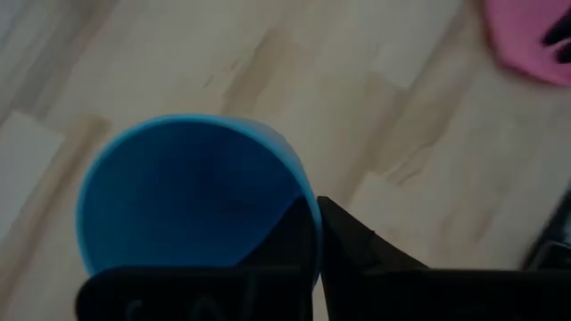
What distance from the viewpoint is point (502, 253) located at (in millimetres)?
288

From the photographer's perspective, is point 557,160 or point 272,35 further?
point 557,160

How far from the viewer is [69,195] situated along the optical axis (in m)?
0.23

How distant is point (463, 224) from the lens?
0.28 m

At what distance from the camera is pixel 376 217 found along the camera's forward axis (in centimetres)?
26.6

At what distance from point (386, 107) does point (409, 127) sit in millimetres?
29

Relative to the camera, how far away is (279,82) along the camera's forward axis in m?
0.25

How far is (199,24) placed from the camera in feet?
0.77

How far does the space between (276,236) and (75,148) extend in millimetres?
230

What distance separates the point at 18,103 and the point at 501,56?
0.41 m

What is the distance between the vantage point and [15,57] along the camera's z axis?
21.9 cm

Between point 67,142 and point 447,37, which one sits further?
point 447,37

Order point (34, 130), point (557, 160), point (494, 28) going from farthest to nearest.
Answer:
point (557, 160) → point (494, 28) → point (34, 130)

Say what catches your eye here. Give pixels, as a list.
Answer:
- blue cup (192,201)

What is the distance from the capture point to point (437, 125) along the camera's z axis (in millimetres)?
270

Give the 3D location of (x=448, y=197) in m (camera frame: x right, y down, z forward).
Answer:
(0.155, 0.033, 0.276)

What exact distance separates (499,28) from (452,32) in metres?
0.04

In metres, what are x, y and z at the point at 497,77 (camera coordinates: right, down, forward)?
(0.203, -0.083, 0.276)
